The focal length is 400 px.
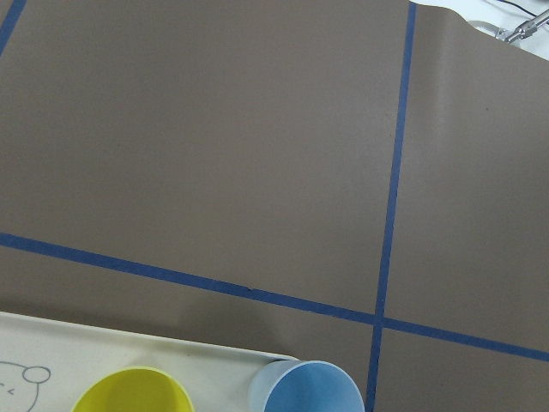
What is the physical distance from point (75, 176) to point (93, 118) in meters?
0.057

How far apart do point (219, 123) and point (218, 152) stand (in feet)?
0.100

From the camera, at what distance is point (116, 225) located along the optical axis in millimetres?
343

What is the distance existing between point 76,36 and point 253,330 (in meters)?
0.317

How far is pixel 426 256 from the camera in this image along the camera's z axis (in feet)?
1.396

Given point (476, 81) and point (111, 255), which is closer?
point (111, 255)

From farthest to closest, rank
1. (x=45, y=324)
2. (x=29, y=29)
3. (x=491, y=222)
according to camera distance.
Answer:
(x=491, y=222), (x=29, y=29), (x=45, y=324)

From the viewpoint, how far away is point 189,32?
1.333 feet

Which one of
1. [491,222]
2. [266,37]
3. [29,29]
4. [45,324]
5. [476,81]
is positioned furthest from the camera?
[476,81]

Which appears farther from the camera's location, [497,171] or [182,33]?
[497,171]

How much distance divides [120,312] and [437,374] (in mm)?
309

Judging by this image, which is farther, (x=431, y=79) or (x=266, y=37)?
(x=431, y=79)

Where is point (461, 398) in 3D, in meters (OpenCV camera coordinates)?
(0.187, 0.191, 0.399)

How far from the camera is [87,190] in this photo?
0.343 m

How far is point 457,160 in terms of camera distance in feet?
1.535

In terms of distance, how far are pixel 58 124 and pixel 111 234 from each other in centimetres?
10.9

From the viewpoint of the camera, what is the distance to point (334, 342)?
14.75 inches

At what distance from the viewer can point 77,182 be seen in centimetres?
34.3

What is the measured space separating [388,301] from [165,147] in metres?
0.265

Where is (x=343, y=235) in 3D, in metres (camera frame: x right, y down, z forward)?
(0.069, 0.028, 0.403)

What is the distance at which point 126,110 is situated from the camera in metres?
0.369

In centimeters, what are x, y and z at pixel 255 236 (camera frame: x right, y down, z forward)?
(-1.9, 2.7, 37.6)

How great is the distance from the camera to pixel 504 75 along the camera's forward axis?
20.63 inches
